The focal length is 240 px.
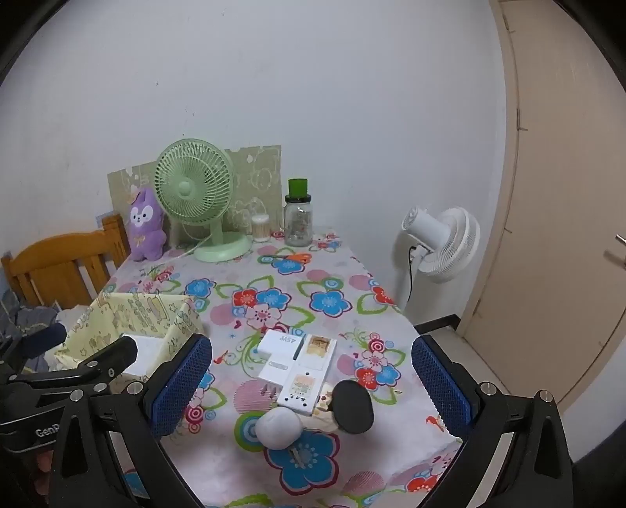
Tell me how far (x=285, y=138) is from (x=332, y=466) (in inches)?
30.20

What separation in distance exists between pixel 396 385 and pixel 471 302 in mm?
1202

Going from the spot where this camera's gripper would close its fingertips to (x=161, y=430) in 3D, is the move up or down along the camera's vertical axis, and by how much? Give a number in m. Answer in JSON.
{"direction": "down", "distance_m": 0.017}

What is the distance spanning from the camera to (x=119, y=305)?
0.31m

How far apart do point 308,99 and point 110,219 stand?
28.94 inches

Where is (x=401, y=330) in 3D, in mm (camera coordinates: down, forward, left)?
(108, 387, -156)

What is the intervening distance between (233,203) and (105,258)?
1.790 feet

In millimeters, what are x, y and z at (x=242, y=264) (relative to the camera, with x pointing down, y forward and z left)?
(-9, 590, 172)

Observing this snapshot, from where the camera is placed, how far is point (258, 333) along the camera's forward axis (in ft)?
1.26

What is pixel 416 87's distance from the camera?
626 millimetres

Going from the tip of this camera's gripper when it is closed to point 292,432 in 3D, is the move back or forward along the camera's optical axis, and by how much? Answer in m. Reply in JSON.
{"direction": "forward", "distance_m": 0.086}

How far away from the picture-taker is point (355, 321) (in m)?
0.41

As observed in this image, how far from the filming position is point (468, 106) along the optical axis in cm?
68.3

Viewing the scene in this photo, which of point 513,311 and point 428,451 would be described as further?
point 513,311

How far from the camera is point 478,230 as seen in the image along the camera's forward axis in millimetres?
645

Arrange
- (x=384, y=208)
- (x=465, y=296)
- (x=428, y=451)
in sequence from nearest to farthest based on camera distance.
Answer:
(x=428, y=451), (x=384, y=208), (x=465, y=296)

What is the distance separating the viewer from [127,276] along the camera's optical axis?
532mm

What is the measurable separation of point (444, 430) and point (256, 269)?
50.0 cm

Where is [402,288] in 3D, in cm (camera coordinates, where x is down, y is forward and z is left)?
(9.8, 105.7, -42.2)

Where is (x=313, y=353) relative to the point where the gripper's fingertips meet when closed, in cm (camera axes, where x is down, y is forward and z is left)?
(7.9, 18.2, -0.2)

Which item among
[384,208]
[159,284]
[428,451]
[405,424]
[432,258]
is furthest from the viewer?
[384,208]

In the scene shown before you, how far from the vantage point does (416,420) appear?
0.24m

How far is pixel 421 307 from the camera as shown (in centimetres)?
119.3

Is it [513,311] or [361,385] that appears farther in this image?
[513,311]

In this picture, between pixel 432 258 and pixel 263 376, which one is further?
pixel 432 258

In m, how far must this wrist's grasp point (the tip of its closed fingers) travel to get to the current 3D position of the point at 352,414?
0.17

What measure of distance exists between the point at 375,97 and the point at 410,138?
0.20 m
